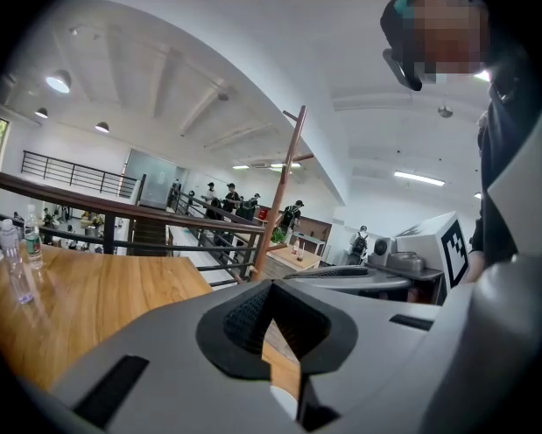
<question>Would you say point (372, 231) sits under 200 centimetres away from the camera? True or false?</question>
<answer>False.</answer>
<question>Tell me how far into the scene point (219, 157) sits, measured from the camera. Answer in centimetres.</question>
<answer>Roughly 549.5 centimetres.</answer>
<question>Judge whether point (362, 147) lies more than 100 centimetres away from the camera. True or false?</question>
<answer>True.</answer>
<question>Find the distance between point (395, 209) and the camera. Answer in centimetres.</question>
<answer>309.0 centimetres or so.</answer>
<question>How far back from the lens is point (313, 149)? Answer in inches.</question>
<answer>Around 63.6 inches.</answer>
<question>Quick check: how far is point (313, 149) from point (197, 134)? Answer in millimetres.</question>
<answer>Straight line: 4936 millimetres.</answer>
